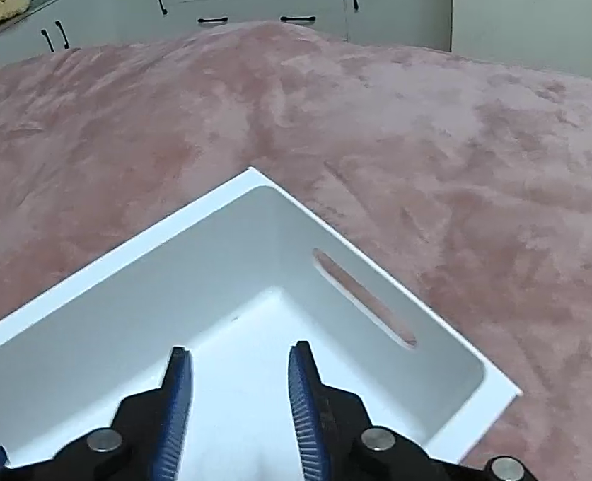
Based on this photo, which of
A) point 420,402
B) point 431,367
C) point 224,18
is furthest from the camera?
point 224,18

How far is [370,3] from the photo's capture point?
4.246 ft

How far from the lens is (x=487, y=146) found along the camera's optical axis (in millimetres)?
418

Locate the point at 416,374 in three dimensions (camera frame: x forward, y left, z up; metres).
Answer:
(0.219, -0.066, -0.071)

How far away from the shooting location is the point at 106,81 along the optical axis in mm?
563

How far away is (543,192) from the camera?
1.193 feet

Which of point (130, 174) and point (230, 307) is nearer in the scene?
point (230, 307)

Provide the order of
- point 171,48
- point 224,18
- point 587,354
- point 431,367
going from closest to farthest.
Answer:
point 431,367
point 587,354
point 171,48
point 224,18

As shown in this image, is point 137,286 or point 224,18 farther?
point 224,18

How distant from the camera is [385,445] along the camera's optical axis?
7.4cm

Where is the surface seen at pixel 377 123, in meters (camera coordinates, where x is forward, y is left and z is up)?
(0.441, -0.087, 0.122)

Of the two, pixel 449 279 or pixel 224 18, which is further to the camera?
pixel 224 18

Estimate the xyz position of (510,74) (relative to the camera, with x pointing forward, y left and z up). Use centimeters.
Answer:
(53.4, -31.1, 23.3)

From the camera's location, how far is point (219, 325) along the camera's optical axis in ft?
0.963

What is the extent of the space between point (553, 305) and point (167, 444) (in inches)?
12.11

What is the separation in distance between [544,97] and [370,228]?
342 mm

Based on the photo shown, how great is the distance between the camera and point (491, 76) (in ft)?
1.750

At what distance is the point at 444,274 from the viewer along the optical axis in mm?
321

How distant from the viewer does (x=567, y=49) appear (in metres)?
0.879

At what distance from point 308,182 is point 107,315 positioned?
0.710 feet

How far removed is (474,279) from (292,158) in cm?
20.0

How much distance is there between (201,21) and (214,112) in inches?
53.79

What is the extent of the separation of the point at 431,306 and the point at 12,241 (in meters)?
0.354
